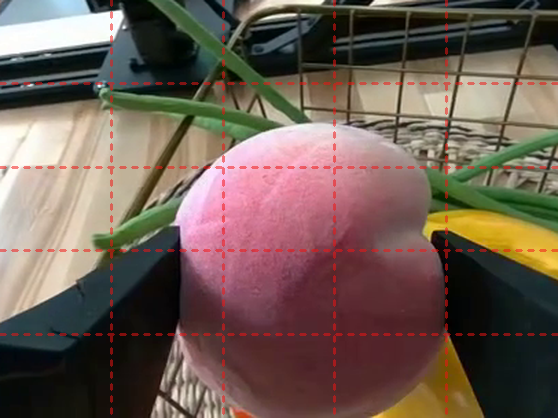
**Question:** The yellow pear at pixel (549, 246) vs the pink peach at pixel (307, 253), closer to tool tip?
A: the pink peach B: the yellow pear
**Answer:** A

